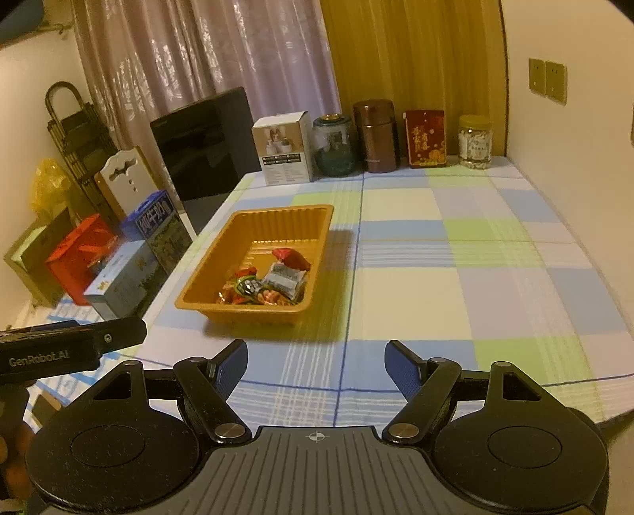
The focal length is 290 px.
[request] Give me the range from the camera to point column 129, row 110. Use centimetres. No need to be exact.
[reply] 157 cm
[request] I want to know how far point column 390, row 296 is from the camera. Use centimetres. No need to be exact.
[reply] 44 cm
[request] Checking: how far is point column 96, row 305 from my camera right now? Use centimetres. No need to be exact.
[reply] 76 cm
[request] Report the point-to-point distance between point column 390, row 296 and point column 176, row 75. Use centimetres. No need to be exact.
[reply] 186 cm
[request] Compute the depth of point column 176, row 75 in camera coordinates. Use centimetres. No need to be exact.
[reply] 138 cm
